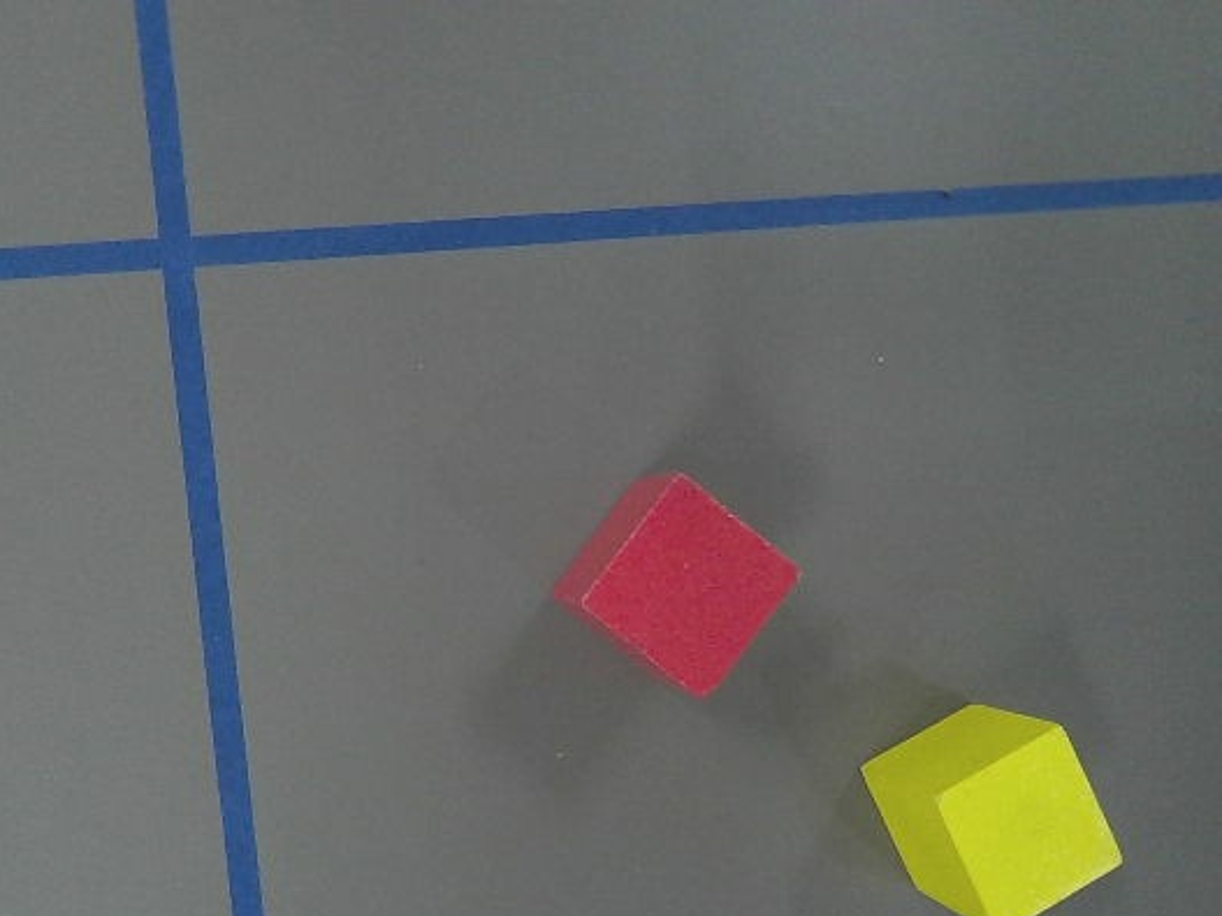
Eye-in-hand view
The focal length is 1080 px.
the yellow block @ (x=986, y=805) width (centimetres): 7
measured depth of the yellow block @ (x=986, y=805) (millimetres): 337
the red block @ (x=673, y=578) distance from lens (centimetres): 32
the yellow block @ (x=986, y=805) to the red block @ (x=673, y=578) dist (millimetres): 125
